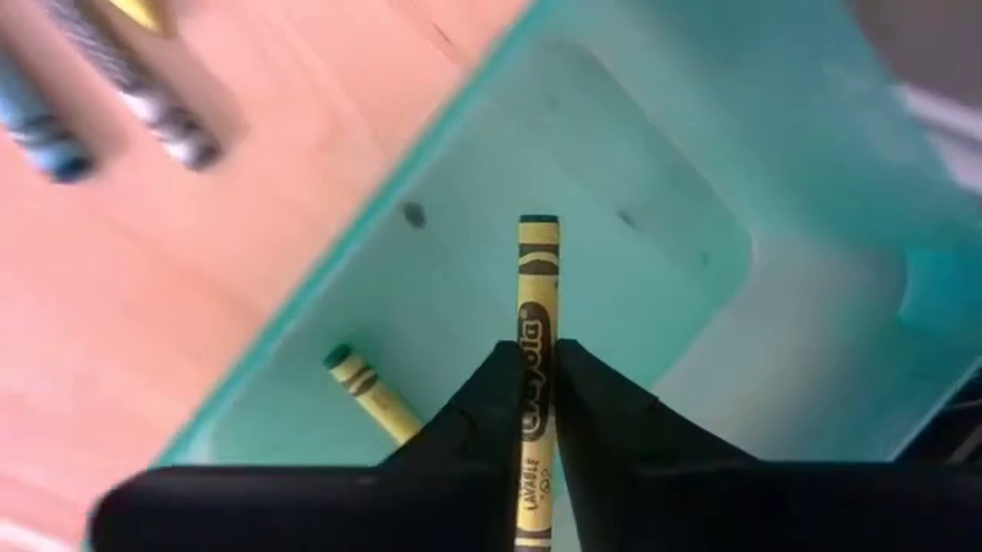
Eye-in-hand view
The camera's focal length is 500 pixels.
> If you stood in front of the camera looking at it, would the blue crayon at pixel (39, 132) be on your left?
no
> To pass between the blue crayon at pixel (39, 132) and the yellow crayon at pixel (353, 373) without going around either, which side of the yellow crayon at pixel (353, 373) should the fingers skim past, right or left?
left
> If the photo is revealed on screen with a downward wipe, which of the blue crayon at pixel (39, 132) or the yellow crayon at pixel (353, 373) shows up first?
the blue crayon
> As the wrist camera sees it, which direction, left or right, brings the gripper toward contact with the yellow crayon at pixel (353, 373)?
left
